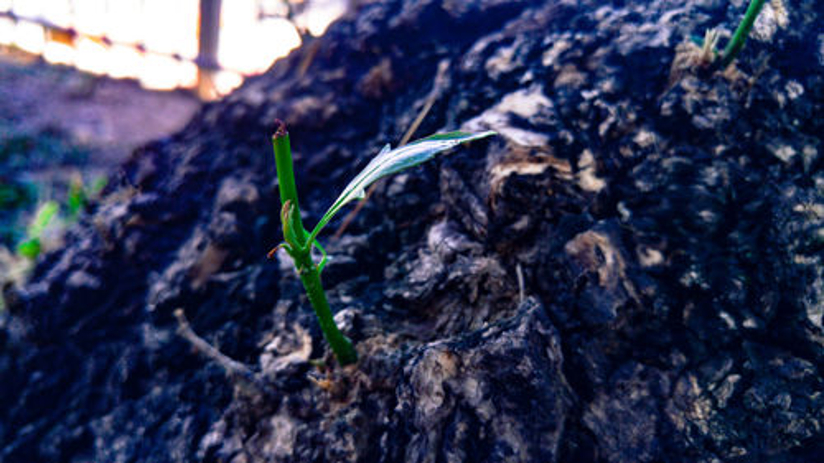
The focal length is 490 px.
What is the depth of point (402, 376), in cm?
8.9
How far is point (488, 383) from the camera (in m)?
0.083
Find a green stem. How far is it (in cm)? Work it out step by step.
Position in the image: (305, 252)
Opposite edges: (279, 122), (341, 364)
Apparent size = √((341 − 279)² + (364 − 122)²) = 250 px
Actual size ≈ 4.1 cm
Distance from the camera = focal length × actual size ÷ apparent size = 490 × 4.1 ÷ 250 = 8.0 cm
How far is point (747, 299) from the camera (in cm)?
9.2
